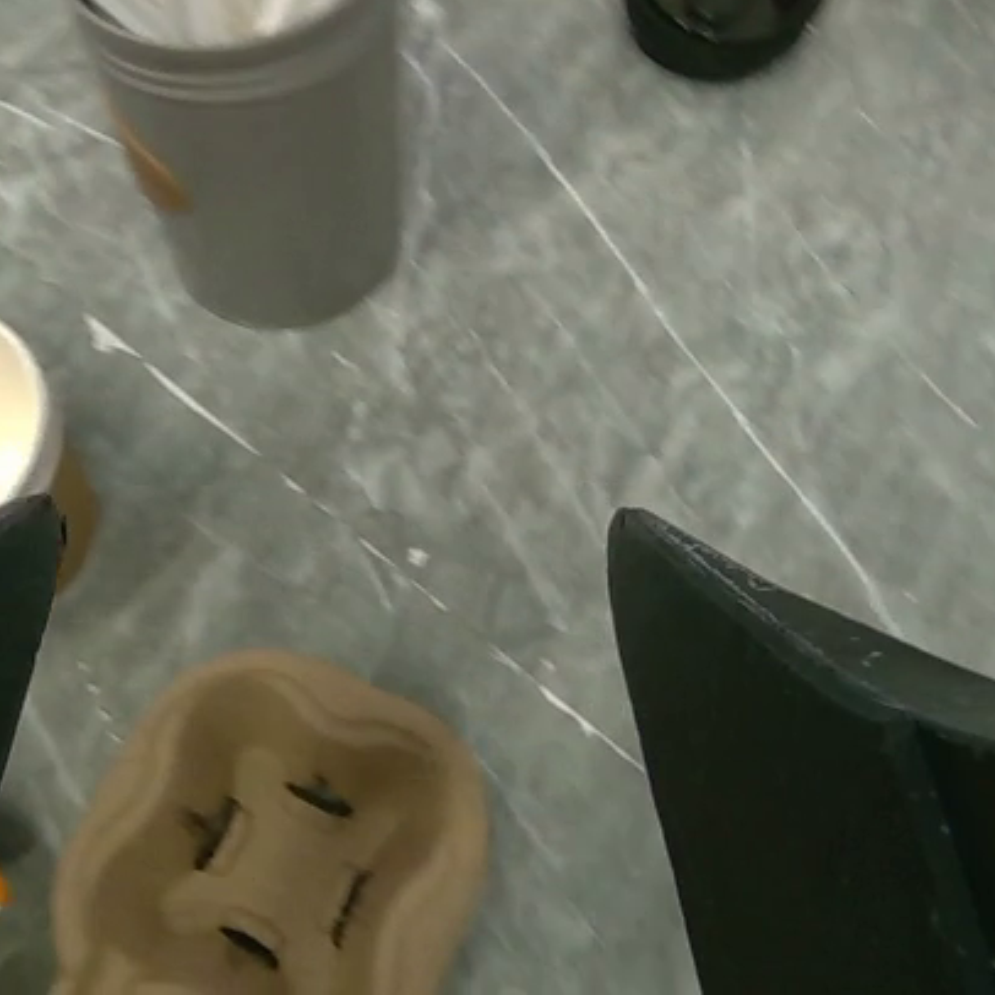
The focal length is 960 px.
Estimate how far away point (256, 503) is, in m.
0.373
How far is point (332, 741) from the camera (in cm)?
27.6
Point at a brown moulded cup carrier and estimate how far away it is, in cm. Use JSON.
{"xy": [285, 834], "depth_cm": 29.9}
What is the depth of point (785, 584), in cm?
35.1
